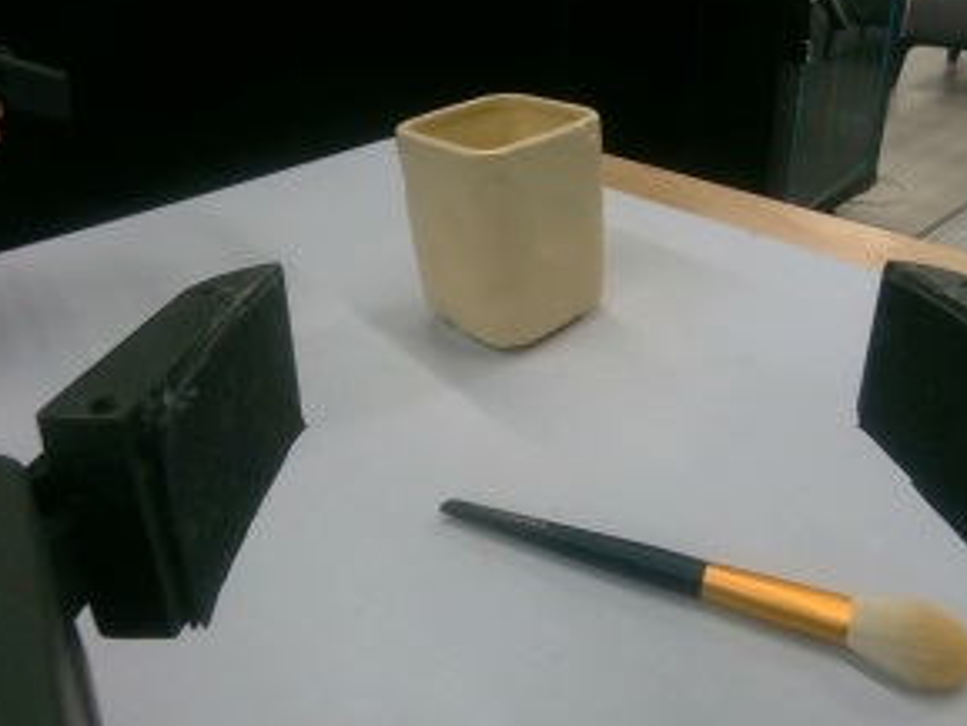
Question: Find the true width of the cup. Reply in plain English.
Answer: Looks like 0.10m.

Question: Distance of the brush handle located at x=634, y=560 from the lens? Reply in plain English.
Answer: Close to 0.25m.

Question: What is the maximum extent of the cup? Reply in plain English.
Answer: Estimated 0.14m.

